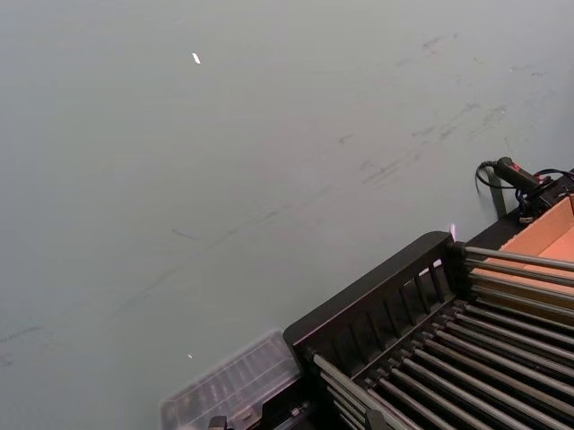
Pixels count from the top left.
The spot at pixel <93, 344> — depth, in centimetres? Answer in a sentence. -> The spot at pixel <93, 344> is at a depth of 34.8 centimetres.
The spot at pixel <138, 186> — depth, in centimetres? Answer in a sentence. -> The spot at pixel <138, 186> is at a depth of 34.4 centimetres.
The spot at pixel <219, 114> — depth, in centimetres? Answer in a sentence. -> The spot at pixel <219, 114> is at a depth of 36.6 centimetres.
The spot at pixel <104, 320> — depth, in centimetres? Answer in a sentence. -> The spot at pixel <104, 320> is at a depth of 34.8 centimetres.
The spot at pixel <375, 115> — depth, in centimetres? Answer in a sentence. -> The spot at pixel <375, 115> is at a depth of 44.6 centimetres.
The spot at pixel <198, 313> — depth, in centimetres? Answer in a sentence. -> The spot at pixel <198, 313> is at a depth of 38.3 centimetres.
